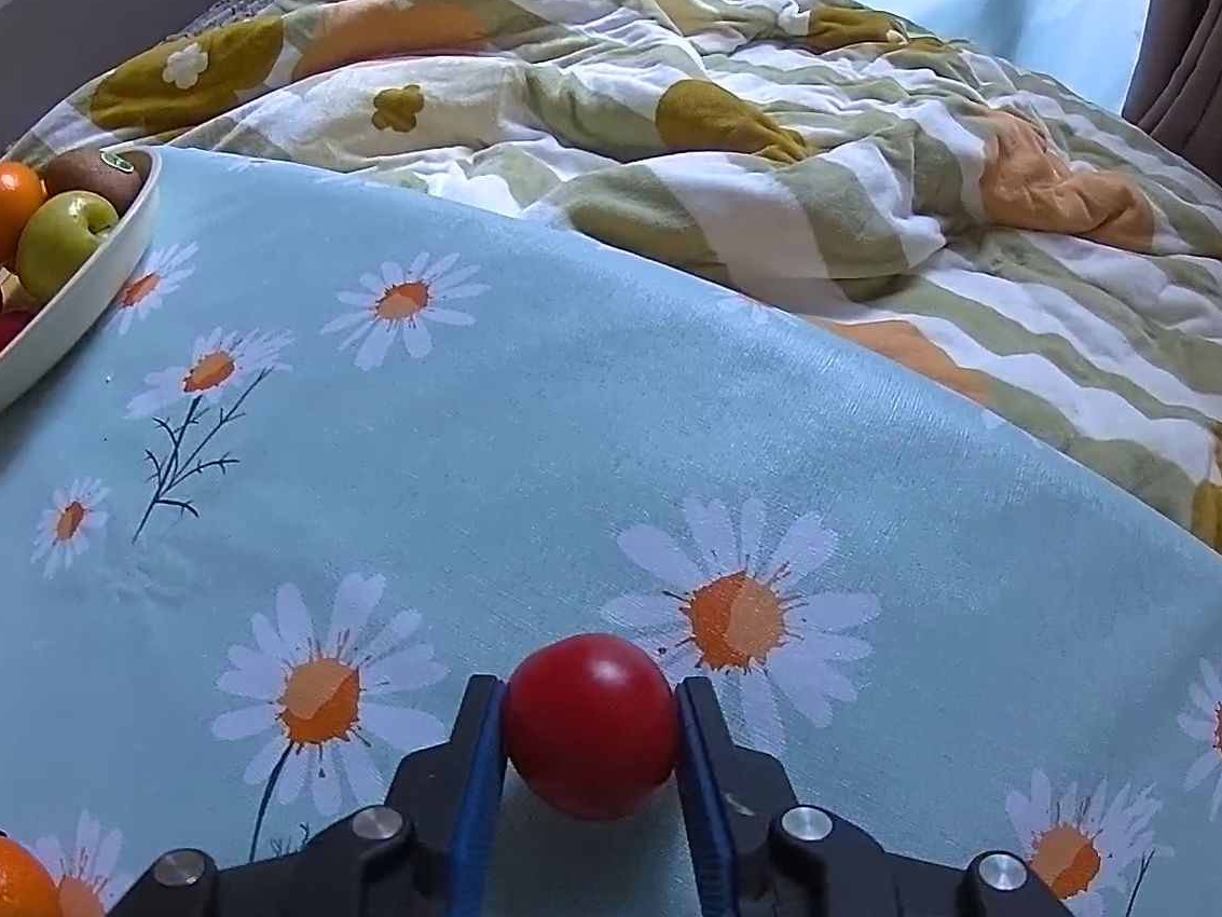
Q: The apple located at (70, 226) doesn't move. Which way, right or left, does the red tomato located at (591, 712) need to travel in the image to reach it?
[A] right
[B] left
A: B
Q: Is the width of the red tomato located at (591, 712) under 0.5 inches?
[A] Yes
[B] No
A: B
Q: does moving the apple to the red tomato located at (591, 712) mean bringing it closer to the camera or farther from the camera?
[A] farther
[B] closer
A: B
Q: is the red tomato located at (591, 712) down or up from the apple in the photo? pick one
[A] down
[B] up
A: A
